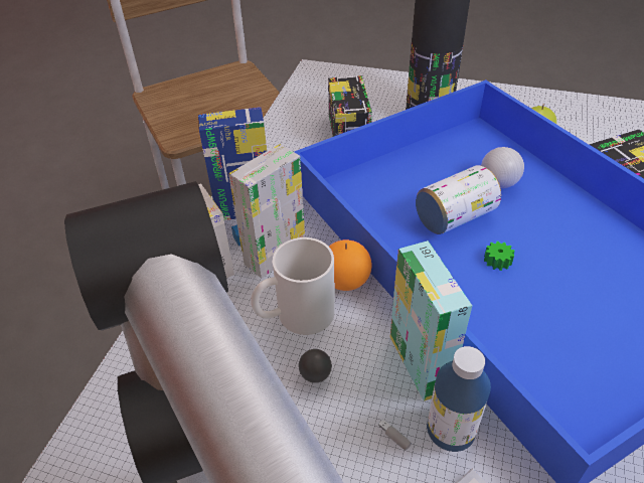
Query: Estimate depth: the box seen at (229,149). Answer in cm. Round it. Format: JSON
Result: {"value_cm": 86}
Query: What's the distance to the ball seen at (315,365) from the camera position, in cm? Round it. Format: JSON
Result: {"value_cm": 71}
Query: What's the camera's distance to the plug seen at (394,435), in cm? Round it. Format: JSON
Result: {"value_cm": 68}
Query: Compare the bottle seen at (459,400) with pixel (193,105): which one is closer to the camera? Format: JSON
Result: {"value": "bottle seen at (459,400)"}
Query: Which object has the greater depth, pixel (186,272) or pixel (500,125)? Format: JSON
Result: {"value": "pixel (500,125)"}
